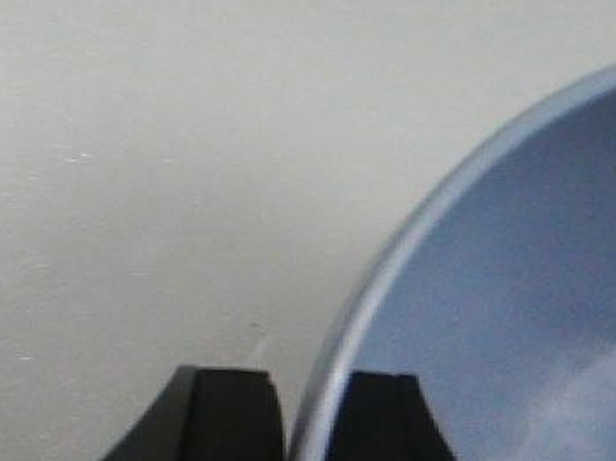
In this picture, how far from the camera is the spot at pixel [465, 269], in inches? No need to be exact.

6 inches

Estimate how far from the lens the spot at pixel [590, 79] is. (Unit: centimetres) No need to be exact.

13 centimetres

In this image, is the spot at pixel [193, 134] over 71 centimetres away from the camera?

nope

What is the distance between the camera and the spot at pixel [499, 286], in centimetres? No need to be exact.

15 centimetres

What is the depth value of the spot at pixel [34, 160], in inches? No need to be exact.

11 inches

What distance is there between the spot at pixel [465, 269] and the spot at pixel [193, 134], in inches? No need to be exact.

6 inches

